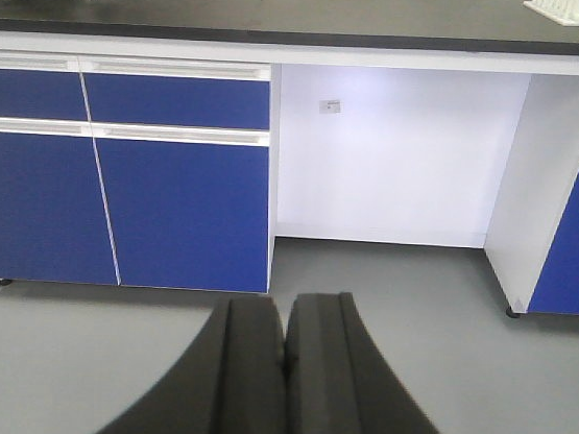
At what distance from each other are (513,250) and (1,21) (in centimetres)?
129.2

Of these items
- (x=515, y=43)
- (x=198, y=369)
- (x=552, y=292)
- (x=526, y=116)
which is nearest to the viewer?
(x=198, y=369)

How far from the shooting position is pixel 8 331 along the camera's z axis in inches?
49.95

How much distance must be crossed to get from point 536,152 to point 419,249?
460 millimetres

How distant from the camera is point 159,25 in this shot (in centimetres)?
97.9

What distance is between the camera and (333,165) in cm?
150.4

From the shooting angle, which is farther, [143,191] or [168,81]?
[143,191]

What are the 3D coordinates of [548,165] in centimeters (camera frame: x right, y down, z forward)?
(60.5, -12.2, 122.0)

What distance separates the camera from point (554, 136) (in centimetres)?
119.8

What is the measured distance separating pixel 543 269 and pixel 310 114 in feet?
2.304

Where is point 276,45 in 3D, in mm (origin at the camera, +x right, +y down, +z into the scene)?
(-24, -330, 982)

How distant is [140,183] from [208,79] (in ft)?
0.987

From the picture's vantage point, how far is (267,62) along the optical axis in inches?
39.55

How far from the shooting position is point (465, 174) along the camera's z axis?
1495 millimetres

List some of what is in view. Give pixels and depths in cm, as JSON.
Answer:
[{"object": "blue cabinet doors", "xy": [185, 211], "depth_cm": 121.0}, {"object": "grey floor", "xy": [55, 363], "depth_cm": 119.7}]

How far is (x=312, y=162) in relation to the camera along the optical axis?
4.931ft

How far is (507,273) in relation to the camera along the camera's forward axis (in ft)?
4.573

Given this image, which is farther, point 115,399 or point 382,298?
point 382,298
